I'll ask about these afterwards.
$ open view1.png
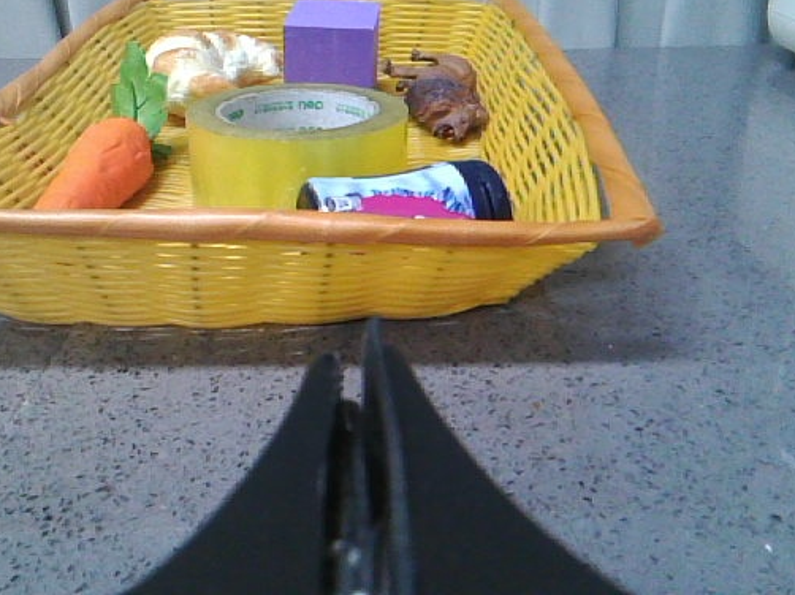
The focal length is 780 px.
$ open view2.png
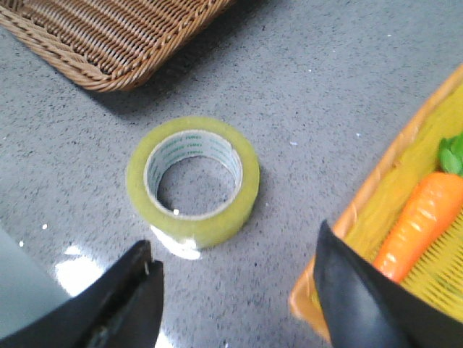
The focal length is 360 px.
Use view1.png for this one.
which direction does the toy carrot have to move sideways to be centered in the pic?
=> Right
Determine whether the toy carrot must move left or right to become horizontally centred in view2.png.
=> Left
